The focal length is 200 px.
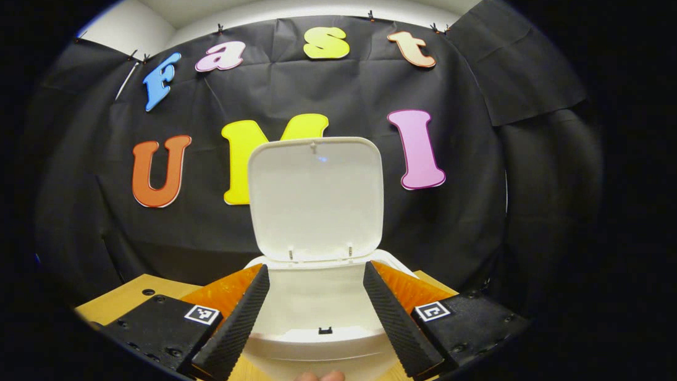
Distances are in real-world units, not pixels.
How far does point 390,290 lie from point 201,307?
0.11 meters

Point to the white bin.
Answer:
[320,309]

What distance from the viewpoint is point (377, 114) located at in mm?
617

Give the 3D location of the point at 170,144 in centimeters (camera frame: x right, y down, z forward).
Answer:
(-56.5, -17.5, 47.3)

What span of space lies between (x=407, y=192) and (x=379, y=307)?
540 millimetres

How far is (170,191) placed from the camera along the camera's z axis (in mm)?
465

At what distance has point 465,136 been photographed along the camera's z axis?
599 millimetres

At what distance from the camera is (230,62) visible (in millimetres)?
526

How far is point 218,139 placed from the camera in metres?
0.52

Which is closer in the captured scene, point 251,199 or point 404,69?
point 251,199

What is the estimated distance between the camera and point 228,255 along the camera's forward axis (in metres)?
0.49

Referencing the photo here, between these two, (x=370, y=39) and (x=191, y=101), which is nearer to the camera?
(x=191, y=101)

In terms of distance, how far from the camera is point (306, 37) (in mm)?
583

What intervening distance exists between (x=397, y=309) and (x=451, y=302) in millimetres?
29

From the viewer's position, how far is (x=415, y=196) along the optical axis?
1.987 feet

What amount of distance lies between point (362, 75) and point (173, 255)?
99.9 centimetres

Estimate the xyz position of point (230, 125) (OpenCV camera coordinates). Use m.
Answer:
(-0.339, -0.235, 0.525)

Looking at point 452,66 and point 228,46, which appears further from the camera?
point 452,66
